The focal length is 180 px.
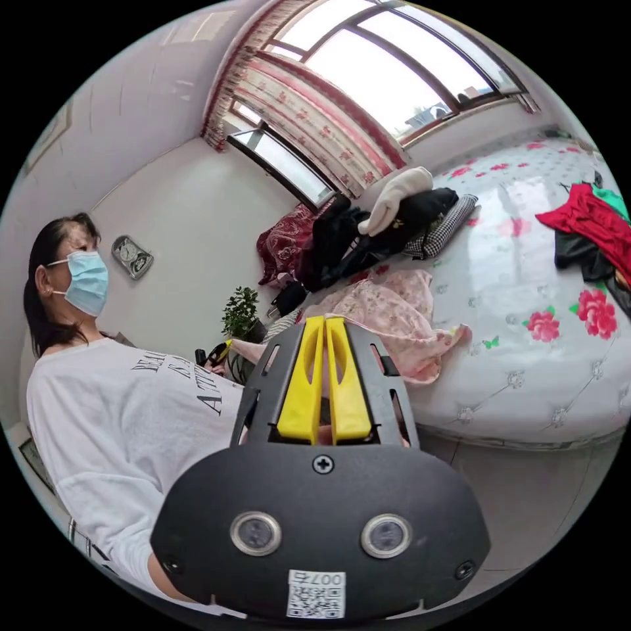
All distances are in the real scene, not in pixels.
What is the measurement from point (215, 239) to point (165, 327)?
106.4 centimetres

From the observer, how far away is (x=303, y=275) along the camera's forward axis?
4.053 feet

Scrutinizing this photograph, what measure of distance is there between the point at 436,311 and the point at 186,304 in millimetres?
1966

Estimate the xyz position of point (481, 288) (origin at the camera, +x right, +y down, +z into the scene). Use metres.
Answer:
(0.438, -0.090, 0.371)

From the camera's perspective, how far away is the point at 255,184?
196.6 centimetres

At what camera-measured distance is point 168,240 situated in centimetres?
144.1

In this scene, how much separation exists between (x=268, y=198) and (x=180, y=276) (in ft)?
4.858

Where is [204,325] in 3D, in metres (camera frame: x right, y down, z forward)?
(-1.121, 0.031, 1.631)

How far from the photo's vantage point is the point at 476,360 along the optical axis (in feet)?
0.956

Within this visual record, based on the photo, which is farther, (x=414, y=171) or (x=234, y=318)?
(x=234, y=318)

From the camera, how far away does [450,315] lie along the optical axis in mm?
409

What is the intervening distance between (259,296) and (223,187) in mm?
1494

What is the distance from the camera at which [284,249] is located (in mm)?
1729

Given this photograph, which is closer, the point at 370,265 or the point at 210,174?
the point at 370,265

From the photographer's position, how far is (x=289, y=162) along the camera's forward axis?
1847mm

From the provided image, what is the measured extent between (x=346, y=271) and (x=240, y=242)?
1457 millimetres

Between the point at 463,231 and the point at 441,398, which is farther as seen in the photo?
the point at 463,231

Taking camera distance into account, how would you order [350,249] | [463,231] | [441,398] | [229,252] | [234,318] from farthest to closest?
1. [229,252]
2. [234,318]
3. [350,249]
4. [463,231]
5. [441,398]

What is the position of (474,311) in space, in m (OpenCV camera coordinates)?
(0.387, -0.024, 0.355)

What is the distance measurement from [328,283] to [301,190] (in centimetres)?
134.7

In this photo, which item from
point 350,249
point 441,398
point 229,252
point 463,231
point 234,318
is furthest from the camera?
point 229,252

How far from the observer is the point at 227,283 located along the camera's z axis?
5.872 feet

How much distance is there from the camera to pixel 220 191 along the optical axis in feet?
5.698
